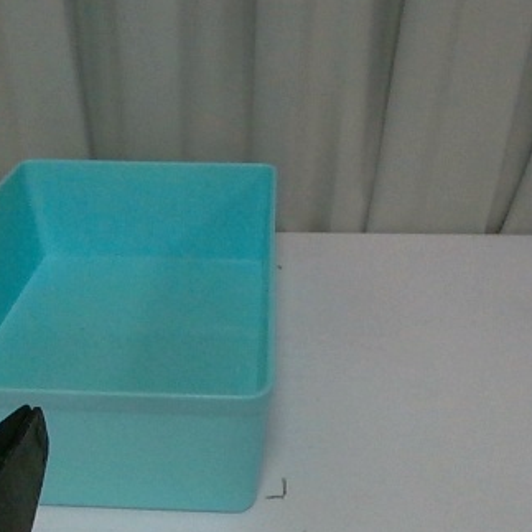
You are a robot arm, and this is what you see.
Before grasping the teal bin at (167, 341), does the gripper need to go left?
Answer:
Yes
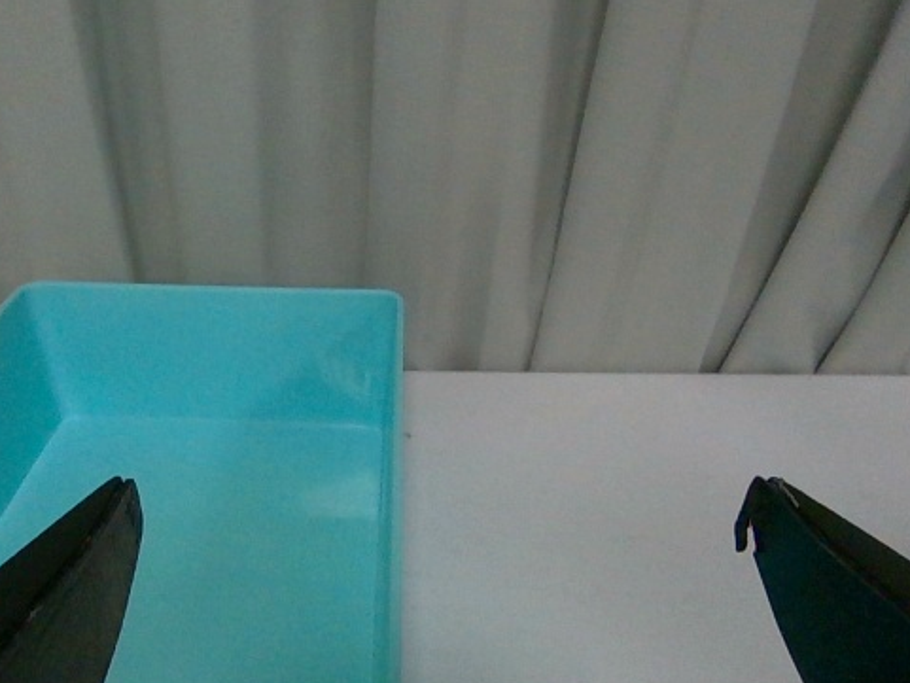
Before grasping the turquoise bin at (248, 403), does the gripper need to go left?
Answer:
Yes
